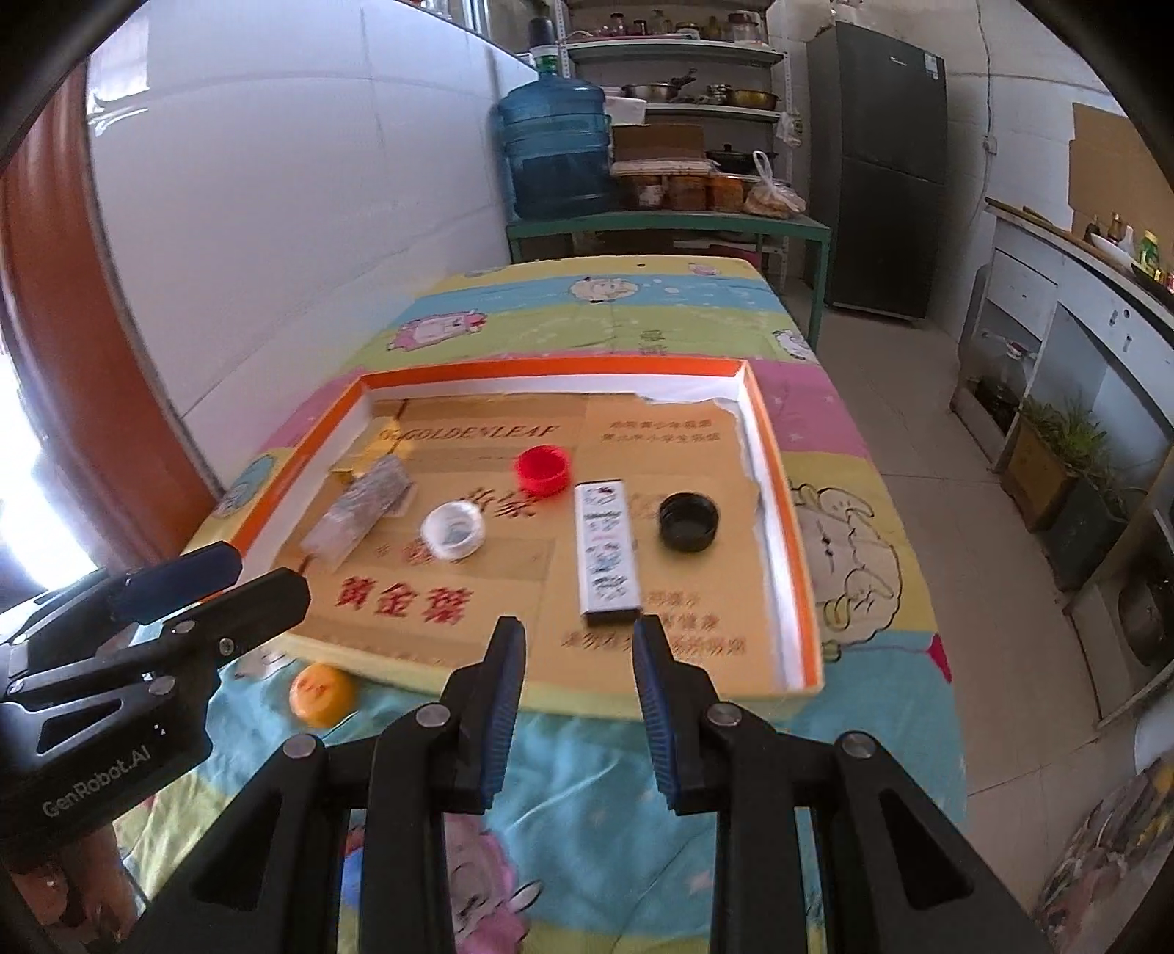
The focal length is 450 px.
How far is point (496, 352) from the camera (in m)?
0.40
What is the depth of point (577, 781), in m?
0.14
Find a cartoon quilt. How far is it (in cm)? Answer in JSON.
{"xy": [580, 862], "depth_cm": 12.3}
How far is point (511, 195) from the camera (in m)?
0.94
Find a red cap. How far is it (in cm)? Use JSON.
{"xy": [544, 468], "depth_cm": 25.7}
